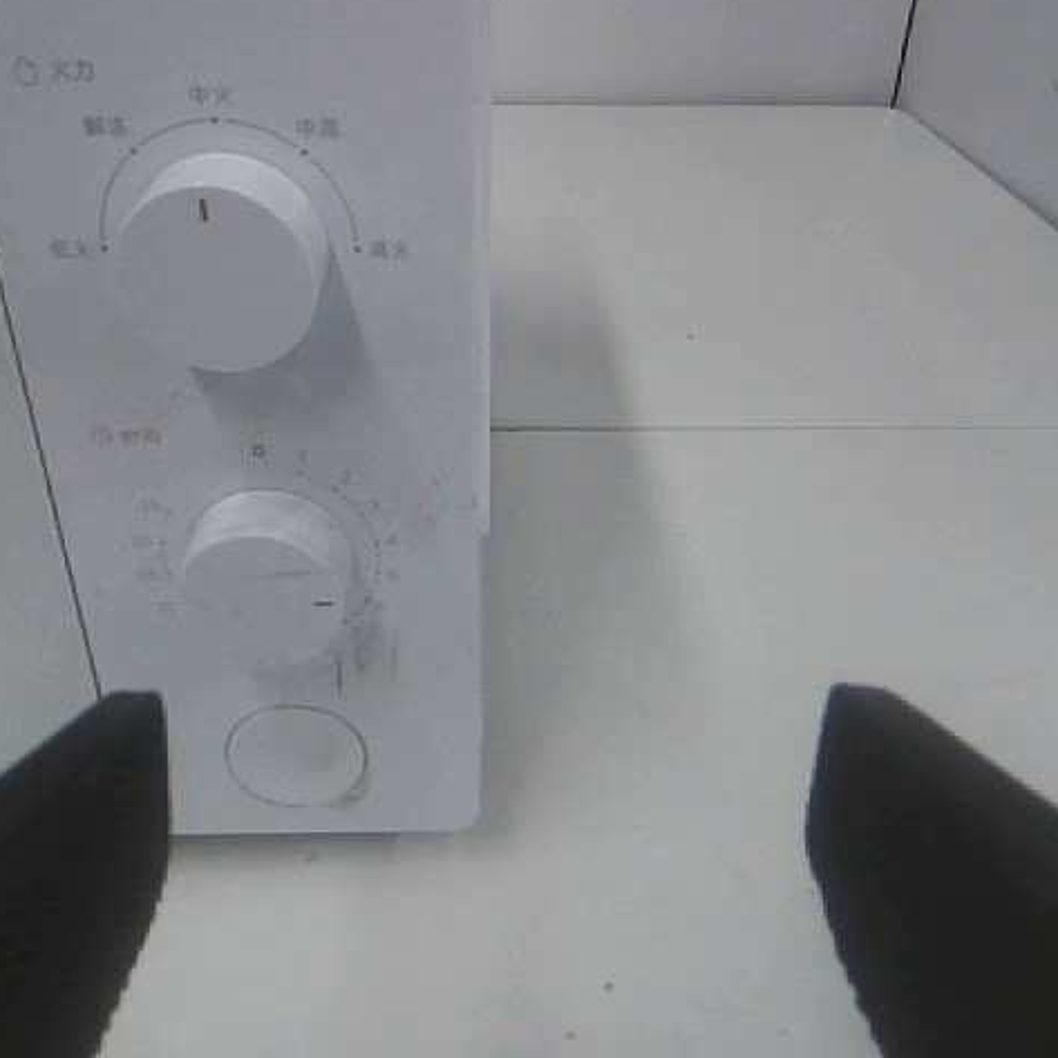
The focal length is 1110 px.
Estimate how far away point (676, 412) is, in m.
0.550
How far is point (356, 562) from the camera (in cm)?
25.8
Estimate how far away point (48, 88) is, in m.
0.203
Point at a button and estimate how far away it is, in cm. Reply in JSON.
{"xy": [300, 757], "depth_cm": 29.0}
